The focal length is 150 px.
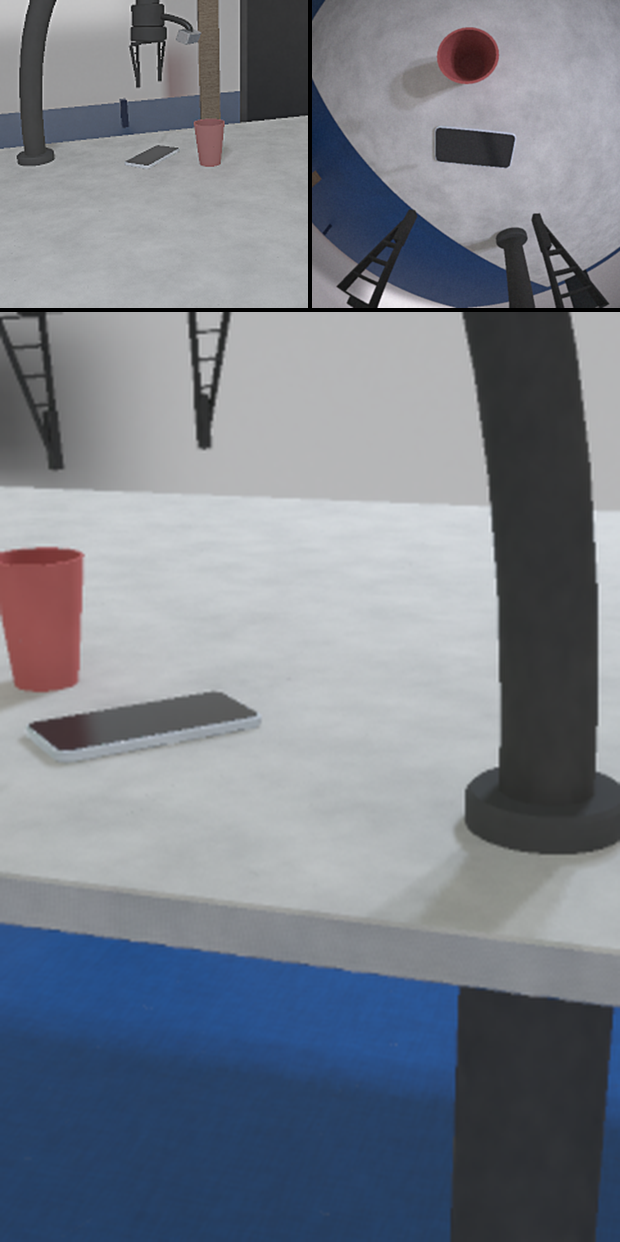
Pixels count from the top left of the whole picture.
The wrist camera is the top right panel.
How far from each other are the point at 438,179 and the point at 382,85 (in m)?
0.223

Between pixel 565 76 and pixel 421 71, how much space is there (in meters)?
0.258

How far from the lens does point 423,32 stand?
8.15 inches

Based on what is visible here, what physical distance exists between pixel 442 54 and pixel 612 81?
13.44 inches

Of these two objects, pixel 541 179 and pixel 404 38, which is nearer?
pixel 404 38

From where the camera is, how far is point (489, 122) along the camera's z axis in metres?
0.264

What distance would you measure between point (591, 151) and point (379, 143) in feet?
1.534

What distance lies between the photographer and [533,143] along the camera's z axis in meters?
0.271

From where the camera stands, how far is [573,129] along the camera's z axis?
0.250m

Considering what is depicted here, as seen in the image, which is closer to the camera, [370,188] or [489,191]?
[489,191]

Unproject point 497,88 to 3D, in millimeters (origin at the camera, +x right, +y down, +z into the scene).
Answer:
(50, -110, 239)

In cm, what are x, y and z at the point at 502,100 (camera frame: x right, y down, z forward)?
(6.1, -9.1, 24.7)

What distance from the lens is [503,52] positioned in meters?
0.212

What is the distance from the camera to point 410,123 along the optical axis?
27.7 centimetres

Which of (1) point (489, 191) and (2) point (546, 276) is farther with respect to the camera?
(2) point (546, 276)

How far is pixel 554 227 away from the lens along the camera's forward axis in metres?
0.364

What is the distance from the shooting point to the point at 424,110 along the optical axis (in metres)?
0.265
